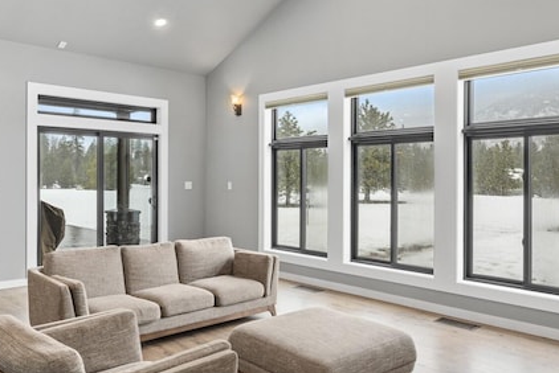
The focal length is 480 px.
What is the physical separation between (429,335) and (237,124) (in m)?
4.28

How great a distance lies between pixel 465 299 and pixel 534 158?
4.85 ft

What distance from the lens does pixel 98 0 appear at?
18.4 ft

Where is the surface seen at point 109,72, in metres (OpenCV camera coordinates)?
(-2.39, -1.62, 6.82)

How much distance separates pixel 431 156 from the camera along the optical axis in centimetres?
500

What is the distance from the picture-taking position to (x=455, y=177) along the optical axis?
4634mm

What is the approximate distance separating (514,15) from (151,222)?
5560 millimetres

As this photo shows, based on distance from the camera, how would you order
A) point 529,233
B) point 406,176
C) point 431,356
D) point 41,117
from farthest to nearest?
point 41,117 > point 406,176 > point 529,233 > point 431,356

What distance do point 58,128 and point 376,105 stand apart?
162 inches

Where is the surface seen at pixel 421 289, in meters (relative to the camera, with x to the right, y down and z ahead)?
(1.47, 1.06, 4.93)

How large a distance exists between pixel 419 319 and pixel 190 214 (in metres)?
4.25

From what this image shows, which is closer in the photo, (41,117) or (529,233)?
(529,233)

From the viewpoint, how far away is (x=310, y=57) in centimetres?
608

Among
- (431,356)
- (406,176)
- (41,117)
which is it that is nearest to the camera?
(431,356)

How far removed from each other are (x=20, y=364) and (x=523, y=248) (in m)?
4.07

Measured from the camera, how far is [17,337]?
189 centimetres

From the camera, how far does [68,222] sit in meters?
6.51

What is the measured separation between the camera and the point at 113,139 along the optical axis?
6905 millimetres

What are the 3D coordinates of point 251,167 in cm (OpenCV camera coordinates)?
(-41, -28, 698)

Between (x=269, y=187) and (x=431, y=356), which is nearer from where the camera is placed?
(x=431, y=356)

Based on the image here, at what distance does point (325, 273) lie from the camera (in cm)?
594

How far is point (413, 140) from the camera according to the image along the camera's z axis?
5.16m

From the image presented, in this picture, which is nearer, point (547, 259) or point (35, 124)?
point (547, 259)
